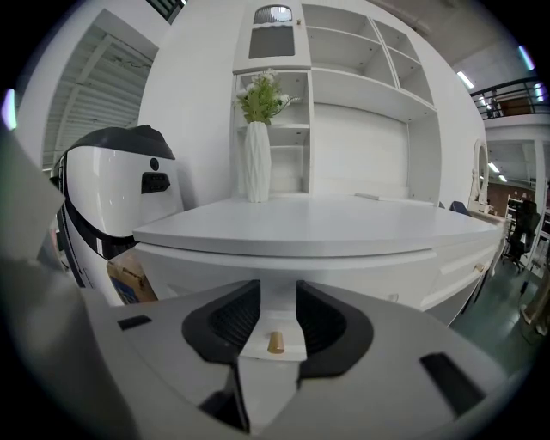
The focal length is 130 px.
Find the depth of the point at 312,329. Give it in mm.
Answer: around 77mm
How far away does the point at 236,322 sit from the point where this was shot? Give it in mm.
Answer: around 65mm
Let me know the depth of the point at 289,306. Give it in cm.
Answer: around 11.4cm
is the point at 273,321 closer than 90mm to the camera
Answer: no
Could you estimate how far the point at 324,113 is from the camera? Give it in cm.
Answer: around 56.9cm
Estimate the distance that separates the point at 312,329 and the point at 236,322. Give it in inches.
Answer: around 2.1in
